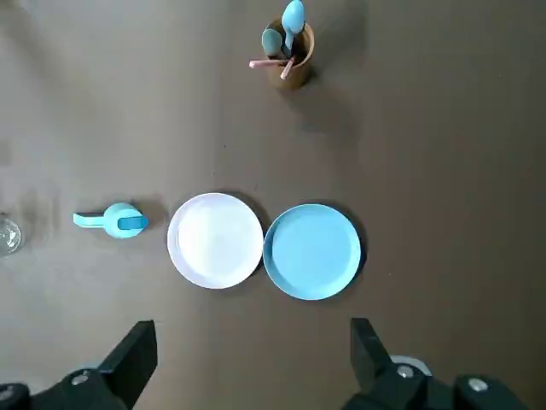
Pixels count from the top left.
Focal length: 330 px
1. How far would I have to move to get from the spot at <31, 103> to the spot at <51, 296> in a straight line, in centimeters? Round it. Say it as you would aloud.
thirty-nine centimetres
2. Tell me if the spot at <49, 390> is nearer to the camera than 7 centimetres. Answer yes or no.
no
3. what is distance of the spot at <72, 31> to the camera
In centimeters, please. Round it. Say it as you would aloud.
sixty-two centimetres
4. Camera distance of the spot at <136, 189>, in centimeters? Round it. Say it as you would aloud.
sixty-four centimetres
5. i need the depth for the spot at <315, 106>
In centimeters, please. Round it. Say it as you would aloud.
sixty-two centimetres
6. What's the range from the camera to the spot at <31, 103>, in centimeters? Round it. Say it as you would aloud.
sixty-four centimetres
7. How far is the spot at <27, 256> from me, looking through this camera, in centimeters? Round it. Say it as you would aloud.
sixty-six centimetres
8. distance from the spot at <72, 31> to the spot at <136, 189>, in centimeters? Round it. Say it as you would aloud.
thirty-two centimetres
